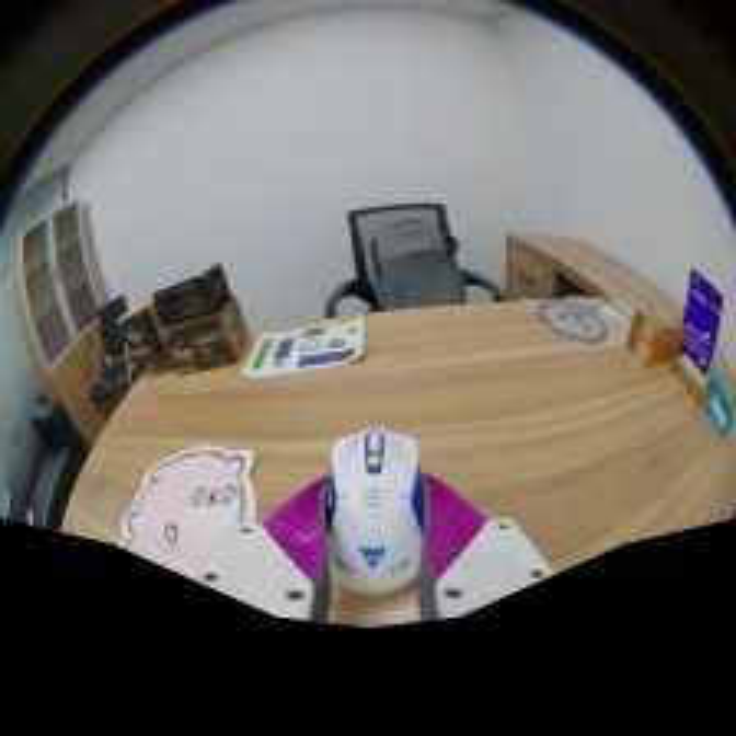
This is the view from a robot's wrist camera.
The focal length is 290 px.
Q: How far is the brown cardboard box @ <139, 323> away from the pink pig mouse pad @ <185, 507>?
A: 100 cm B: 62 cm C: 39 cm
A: C
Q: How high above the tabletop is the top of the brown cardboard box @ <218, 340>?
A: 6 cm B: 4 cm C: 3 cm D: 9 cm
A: D
